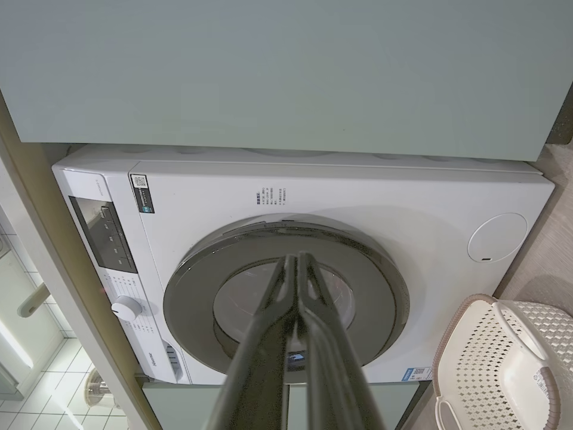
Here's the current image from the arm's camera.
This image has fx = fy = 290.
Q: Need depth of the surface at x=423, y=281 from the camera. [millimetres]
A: 571 mm
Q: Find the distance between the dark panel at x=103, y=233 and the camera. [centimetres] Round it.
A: 53 cm
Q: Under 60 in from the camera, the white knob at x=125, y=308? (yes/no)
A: yes
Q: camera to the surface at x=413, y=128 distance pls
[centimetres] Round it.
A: 41 cm
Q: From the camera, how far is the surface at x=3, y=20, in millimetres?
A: 345 mm
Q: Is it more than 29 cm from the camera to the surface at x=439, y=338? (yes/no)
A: yes
